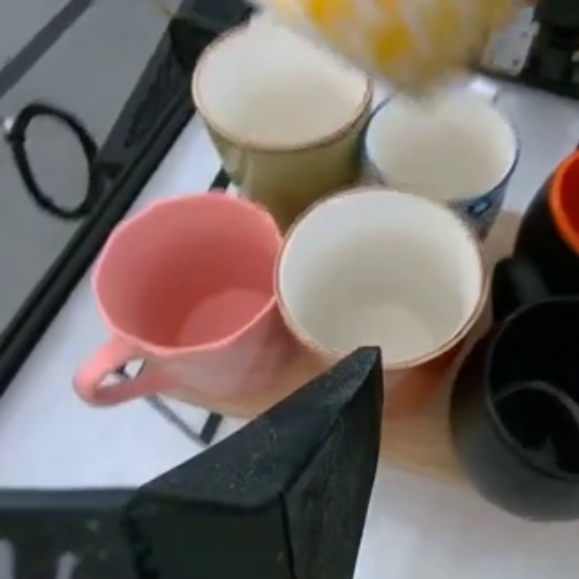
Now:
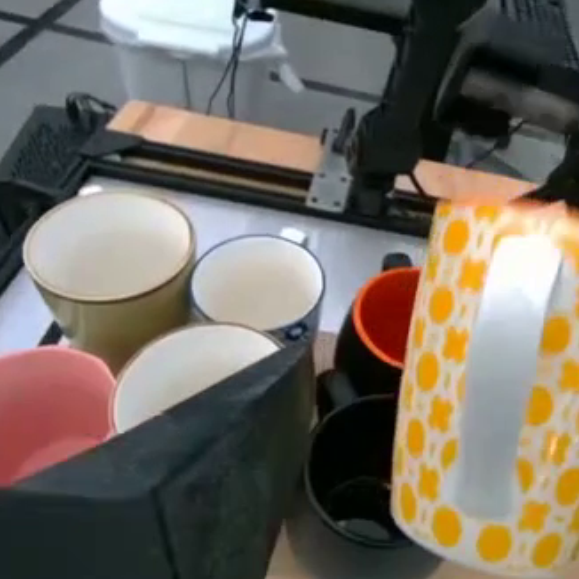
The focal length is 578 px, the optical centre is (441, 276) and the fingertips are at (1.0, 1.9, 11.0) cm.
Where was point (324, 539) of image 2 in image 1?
[491, 451]
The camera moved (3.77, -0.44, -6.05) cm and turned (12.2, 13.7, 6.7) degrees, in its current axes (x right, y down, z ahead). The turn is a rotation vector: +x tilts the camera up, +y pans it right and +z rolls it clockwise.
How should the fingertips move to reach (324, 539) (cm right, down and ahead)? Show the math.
Same point in image 1: (491, 451)
Lens distortion: small
Without the rotation = (491, 451) rotated by (-12.2, -13.7, -6.7) degrees = (380, 599)
Shift in y = 599 - 539 = 60 px
Pixels from centre = 599 - 276 = 323 px
Depth = (focal length × move down - pixels from centre × move ahead) / shift = (578 × (-0.44) - 323 × (-6.05)) / 60 = (-254.32 - (-1954.15)) / 60 = 1699.83 / 60 = 28.3 cm
Right of the camera = (x - centre x) × depth / focal length = (324 - 441) × 28.3 / 578 = -5.7 cm
Down from the camera = (y - centre y) × depth / focal length = (539 - 276) × 28.3 / 578 = 12.9 cm
From the fingertips = (right, down, depth) - fingertips = (-5.7, 12.9, 28.3) - (1.0, 1.9, 11.0) = (-6.7, 11.0, 17.3) cm
Is that point where the fingertips would close? no
